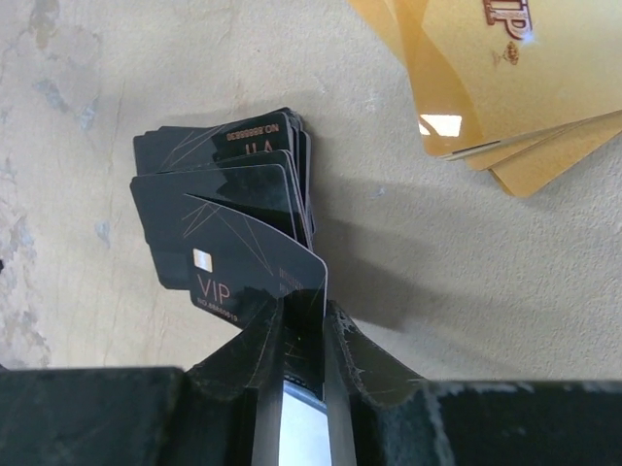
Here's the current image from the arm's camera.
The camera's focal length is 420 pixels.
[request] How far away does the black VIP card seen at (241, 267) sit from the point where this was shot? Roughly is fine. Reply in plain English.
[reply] The range from the camera to the black VIP card seen at (241, 267) is 16 cm.
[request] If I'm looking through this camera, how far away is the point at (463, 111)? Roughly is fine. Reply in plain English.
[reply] Looking through the camera, the point at (463, 111) is about 11 cm away.
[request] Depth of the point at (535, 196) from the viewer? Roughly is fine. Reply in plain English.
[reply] The distance between the lens and the point at (535, 196) is 13 cm.
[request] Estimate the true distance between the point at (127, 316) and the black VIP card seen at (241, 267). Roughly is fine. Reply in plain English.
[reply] The real-world distance between the point at (127, 316) and the black VIP card seen at (241, 267) is approximately 14 cm.
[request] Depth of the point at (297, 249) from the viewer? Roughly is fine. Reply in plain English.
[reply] From where the picture was taken, the point at (297, 249) is about 14 cm away.
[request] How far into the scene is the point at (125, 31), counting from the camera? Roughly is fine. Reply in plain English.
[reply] The point at (125, 31) has a depth from the camera of 22 cm.
